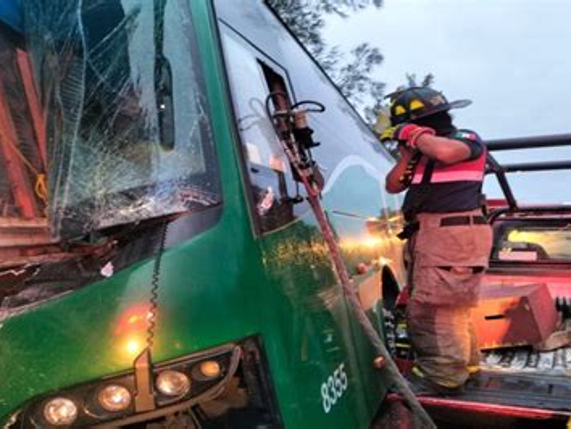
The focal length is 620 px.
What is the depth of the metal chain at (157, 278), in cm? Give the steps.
Opposite edges: (164, 224), (148, 347)
Physical span ≈ 29.8 cm
Apparent span = √((164 - 148)² + (347 - 224)²) = 124 px
Distance = focal length × physical span / apparent span = 620 × 29.8 / 124 = 149.0 cm
